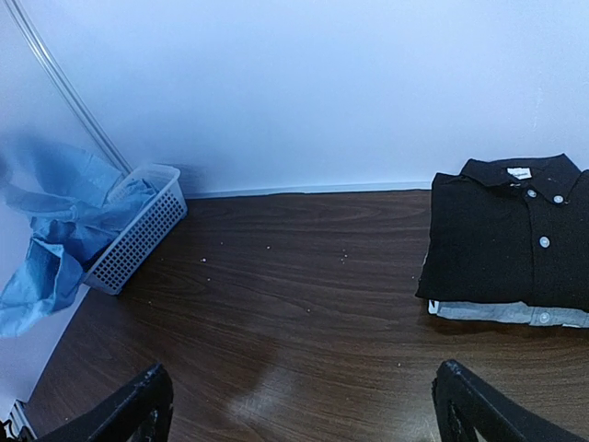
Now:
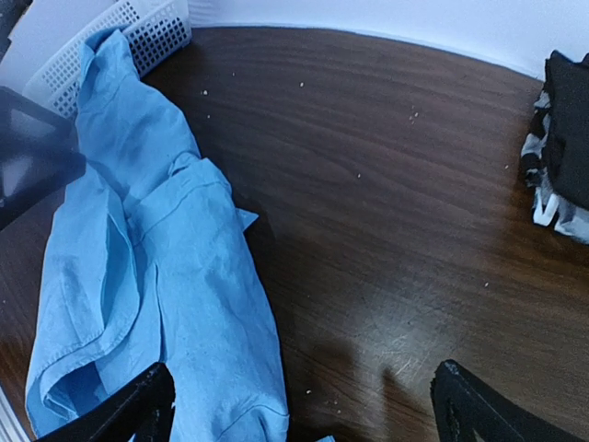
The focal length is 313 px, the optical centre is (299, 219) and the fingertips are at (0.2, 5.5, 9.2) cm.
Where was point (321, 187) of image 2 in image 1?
[285, 322]
